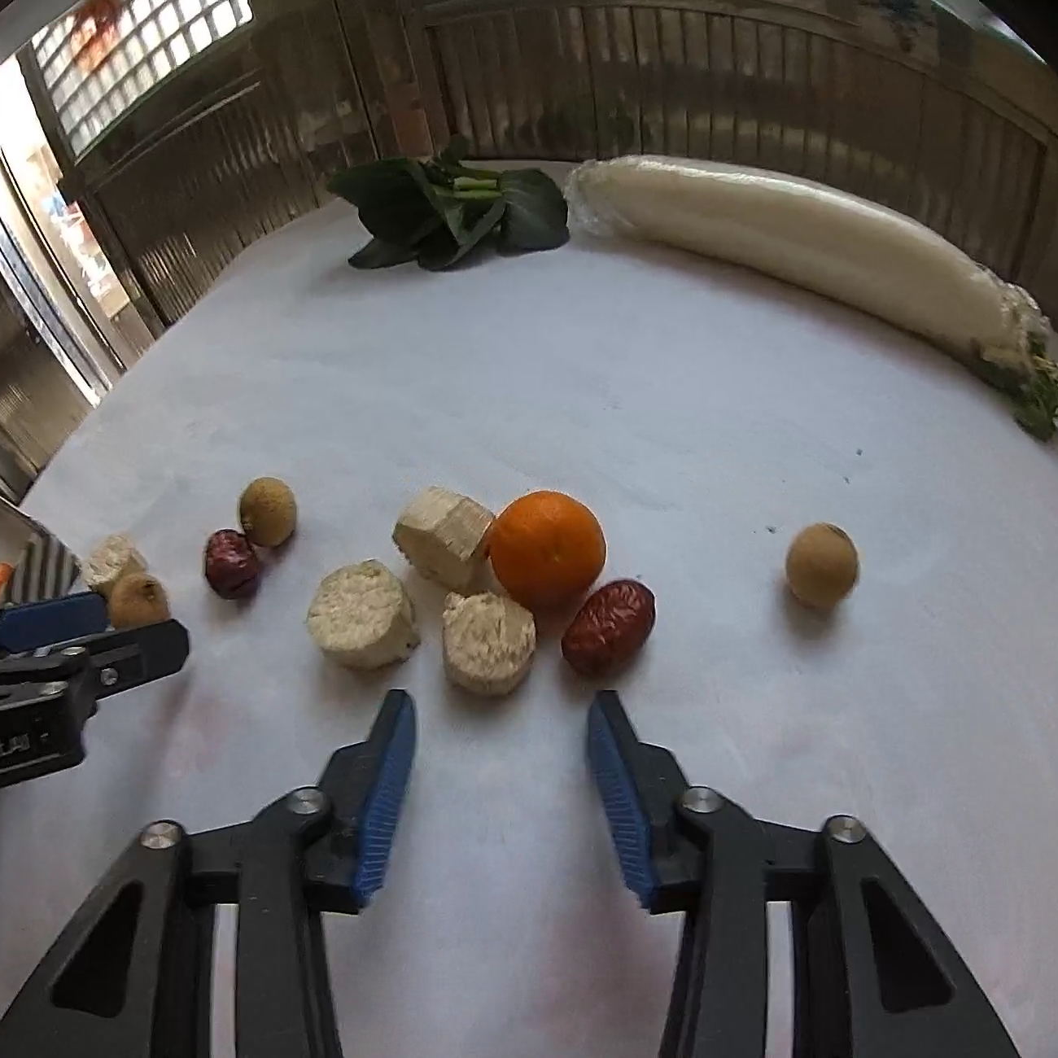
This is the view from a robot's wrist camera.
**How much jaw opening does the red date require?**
0.7 inches

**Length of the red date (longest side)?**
1.1 inches

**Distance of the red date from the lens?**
4.9 inches

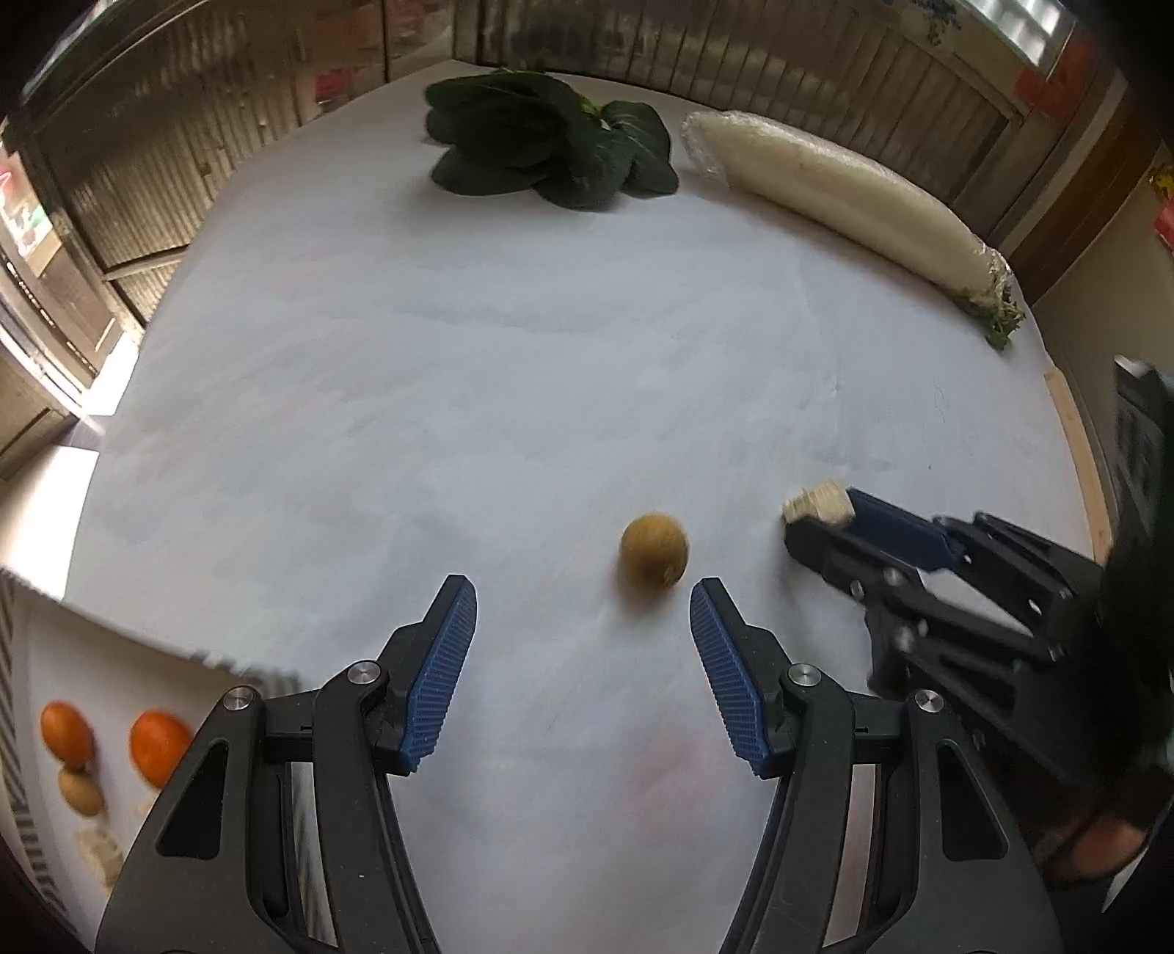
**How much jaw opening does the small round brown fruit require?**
0.9 inches

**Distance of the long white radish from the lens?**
9.1 inches

